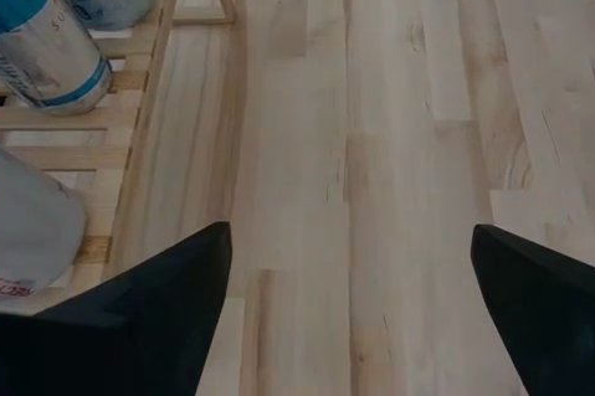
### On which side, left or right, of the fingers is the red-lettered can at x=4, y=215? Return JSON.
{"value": "left"}

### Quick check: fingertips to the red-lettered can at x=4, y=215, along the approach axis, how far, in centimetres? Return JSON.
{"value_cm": 4.1}

